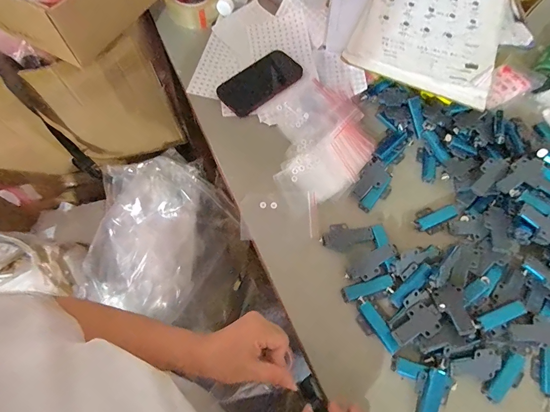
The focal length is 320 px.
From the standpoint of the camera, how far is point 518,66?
28.04 inches

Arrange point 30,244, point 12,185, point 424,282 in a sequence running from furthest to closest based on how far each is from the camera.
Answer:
point 12,185
point 30,244
point 424,282

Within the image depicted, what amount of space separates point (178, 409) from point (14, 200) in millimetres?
894

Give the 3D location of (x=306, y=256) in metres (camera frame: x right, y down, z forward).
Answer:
(0.050, 0.078, 0.493)

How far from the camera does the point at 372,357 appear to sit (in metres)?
0.441

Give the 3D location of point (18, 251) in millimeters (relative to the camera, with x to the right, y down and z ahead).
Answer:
(-577, 103, 712)

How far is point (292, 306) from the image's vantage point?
47.4cm

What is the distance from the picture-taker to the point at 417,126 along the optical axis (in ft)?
1.892

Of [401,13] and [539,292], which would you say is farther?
[401,13]

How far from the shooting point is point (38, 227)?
95.7 centimetres

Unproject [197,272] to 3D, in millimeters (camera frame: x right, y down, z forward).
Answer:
(-201, 173, 824)

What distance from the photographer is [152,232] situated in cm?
82.6

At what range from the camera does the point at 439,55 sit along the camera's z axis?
506 mm

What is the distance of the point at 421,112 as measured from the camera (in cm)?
57.9

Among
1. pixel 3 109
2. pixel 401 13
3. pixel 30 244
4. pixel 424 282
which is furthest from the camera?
pixel 30 244

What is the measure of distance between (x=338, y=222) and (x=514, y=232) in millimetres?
270

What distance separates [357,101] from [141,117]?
51.7 cm

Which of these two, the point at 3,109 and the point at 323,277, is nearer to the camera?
the point at 323,277

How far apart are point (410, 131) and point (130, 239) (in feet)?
2.280

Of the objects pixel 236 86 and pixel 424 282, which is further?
pixel 236 86

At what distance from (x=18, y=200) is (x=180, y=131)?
1.625 feet

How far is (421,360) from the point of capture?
430 millimetres

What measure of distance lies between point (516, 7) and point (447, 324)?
1.967 ft
